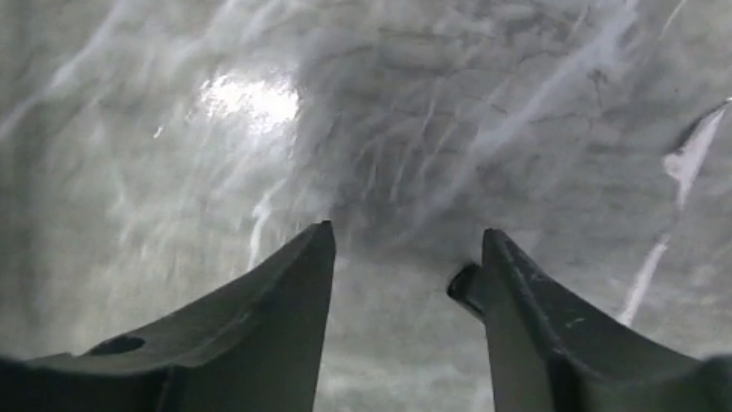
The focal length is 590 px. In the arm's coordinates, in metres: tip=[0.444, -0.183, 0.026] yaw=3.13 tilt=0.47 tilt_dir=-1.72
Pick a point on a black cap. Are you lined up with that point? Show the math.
Black cap: at (467, 287)
Going straight down, the gripper lands at: (406, 221)
Offset right in the image ~ 0.017 m
Offset up in the image ~ -0.021 m
Image right, in the arm's axes = (cos(yaw), sin(yaw)) = (cos(3.13), sin(3.13)) = (-1.000, 0.012)
Image up, in the arm's axes = (-sin(yaw), cos(yaw)) = (-0.012, -1.000)
Move = offset right * image right + offset up * image up = 0.017 * (-1.000, 0.012) + (-0.021) * (-0.012, -1.000) = (-0.017, 0.021) m
Goal = tip + move = (0.444, -0.183) + (-0.017, 0.021) = (0.427, -0.162) m
Length of the move = sqrt((-0.017)**2 + 0.021**2) = 0.027 m
Lined up (within 0.02 m)? 0.027 >= 0.02, so no
